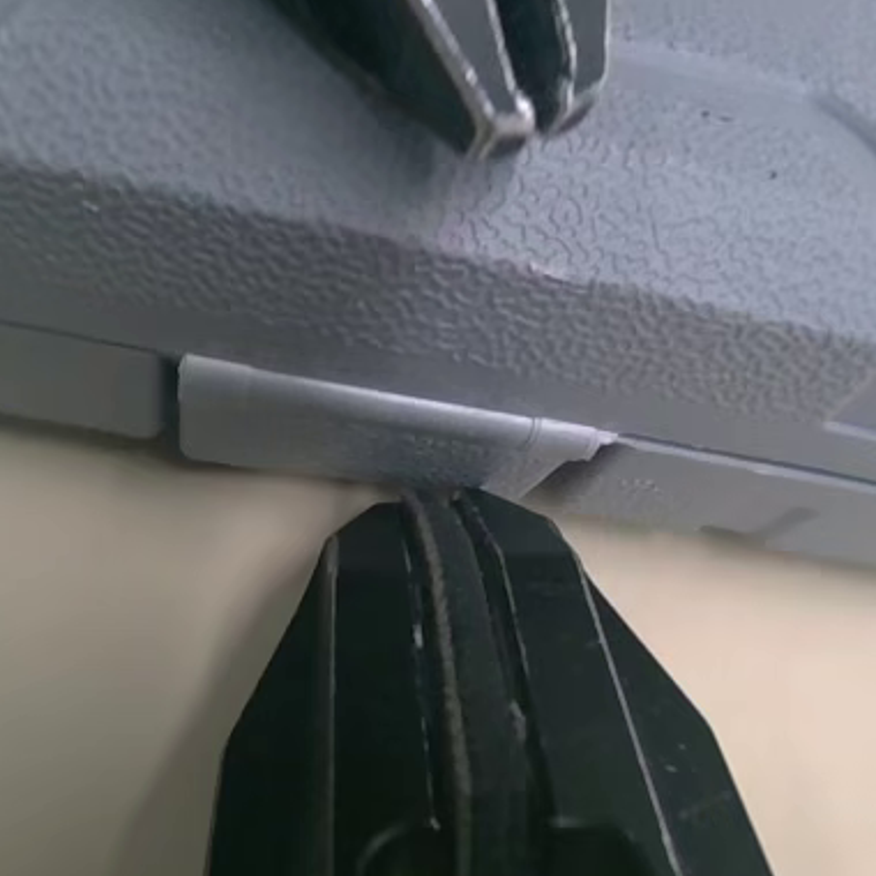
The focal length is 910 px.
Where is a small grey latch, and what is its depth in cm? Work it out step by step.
Location: (379, 432)
Edge pixels: (178, 405), (550, 472)
Apparent size = √((550 - 178)² + (472 - 405)²) = 378 px
Real size ≈ 3.6 cm
Depth = focal length · real size / apparent size = 910 · 3.6 / 378 = 8.7 cm
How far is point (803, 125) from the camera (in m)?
0.081
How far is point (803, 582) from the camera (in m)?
0.112
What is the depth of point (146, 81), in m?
0.067
